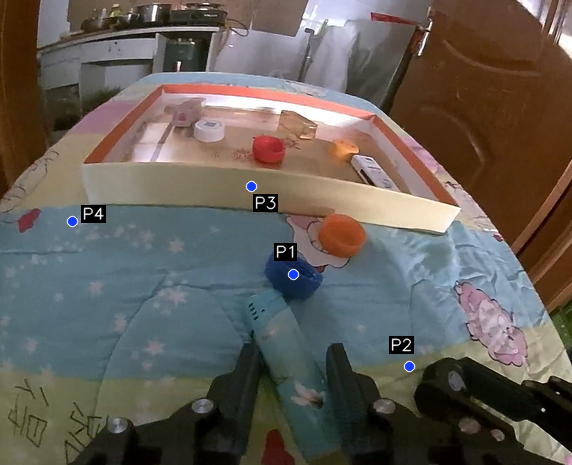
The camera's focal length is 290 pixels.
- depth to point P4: 6.1 in.
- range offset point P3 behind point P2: 2.2 in.
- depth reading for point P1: 5.6 in.
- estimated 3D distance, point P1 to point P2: 3.2 in.
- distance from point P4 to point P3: 5.0 in.
